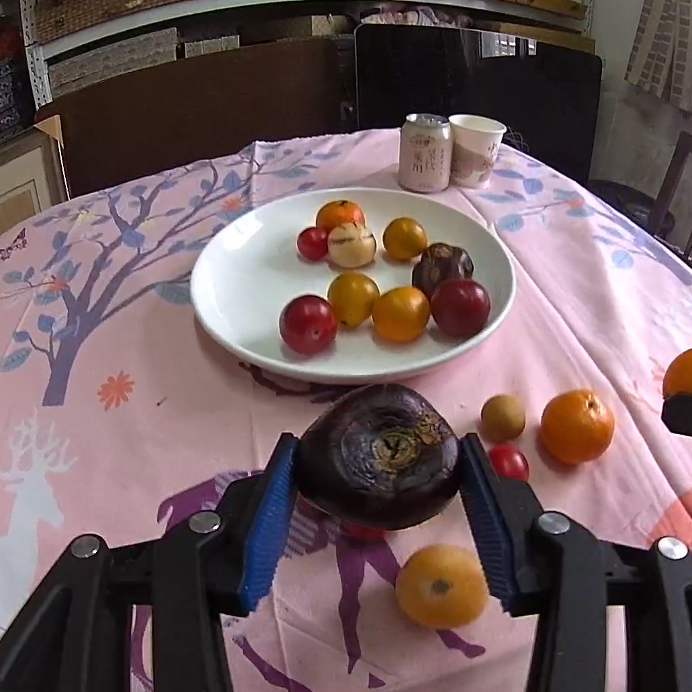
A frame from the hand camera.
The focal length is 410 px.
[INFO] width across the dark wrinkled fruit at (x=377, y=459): 0.044 metres.
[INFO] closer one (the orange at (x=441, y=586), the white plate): The orange.
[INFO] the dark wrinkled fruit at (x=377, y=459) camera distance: 0.106 metres.
